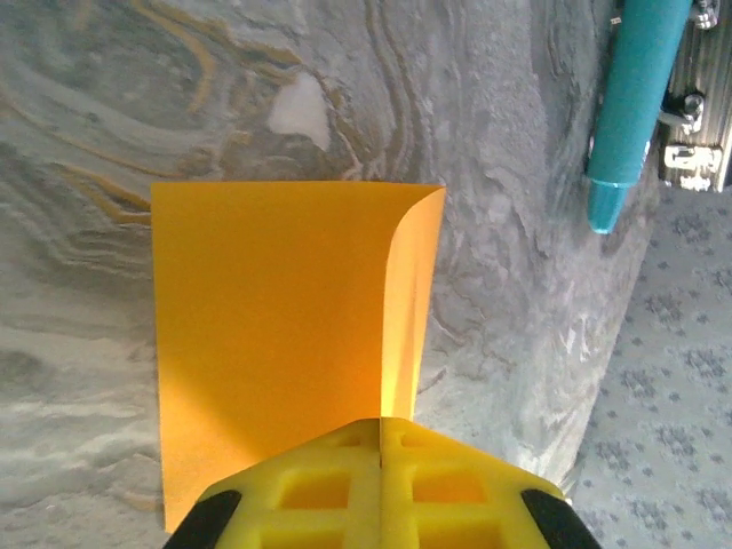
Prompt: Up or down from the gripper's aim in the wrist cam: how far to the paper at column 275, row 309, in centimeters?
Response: up by 2.0

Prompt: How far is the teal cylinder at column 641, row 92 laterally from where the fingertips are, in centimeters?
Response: right by 15.7

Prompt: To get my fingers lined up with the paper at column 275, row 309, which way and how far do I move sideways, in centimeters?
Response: left by 2.4

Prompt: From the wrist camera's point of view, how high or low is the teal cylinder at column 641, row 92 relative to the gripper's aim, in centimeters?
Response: up by 5.6

